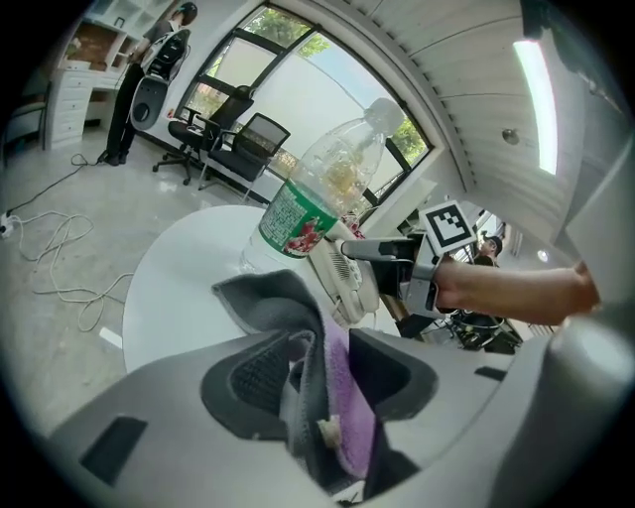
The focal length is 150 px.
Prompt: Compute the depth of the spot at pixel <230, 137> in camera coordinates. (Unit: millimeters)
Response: About 1582 mm from the camera.

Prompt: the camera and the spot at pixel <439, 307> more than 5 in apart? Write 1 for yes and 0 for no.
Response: 1

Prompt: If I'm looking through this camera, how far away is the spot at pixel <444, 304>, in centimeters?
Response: About 17.7 cm from the camera.

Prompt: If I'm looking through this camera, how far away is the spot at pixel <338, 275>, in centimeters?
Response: Depth: 24.9 cm.

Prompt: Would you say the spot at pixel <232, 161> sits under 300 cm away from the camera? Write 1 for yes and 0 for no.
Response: 1

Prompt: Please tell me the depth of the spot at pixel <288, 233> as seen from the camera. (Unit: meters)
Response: The depth is 0.142 m.

